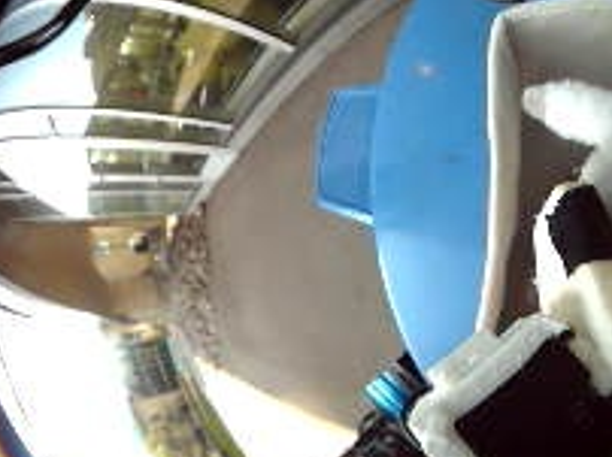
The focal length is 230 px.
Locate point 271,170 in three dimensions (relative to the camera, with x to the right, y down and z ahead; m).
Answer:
(-0.340, -0.531, 2.168)

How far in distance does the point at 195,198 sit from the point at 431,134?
4.383 meters

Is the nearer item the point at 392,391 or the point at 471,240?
the point at 471,240

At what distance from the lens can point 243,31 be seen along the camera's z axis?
1.166m

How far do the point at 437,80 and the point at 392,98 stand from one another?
0.250 ft

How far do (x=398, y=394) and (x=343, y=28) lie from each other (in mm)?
1788

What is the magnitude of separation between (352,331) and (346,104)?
4.809 feet

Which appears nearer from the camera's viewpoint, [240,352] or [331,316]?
[331,316]

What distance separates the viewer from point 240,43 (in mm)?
1429

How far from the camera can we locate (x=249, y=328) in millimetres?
3195

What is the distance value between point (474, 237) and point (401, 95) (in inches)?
8.89

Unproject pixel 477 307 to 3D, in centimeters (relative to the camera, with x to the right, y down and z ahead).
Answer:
(20.4, 10.6, 22.7)

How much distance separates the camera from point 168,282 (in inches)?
265.36

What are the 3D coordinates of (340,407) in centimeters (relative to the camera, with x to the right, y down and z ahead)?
(21.9, 172.1, 190.2)

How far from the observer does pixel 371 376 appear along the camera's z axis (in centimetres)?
152.8

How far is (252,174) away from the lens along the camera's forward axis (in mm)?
2500

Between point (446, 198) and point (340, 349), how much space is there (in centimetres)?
178.7

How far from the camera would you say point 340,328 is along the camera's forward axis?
167.8 centimetres

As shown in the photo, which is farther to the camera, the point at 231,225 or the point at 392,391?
the point at 231,225

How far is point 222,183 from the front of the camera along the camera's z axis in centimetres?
334.1

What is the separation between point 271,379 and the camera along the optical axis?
3040 mm

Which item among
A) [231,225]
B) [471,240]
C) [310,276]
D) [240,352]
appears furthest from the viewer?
[240,352]

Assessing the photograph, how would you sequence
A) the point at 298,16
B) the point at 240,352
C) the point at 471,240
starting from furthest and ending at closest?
the point at 240,352 → the point at 298,16 → the point at 471,240
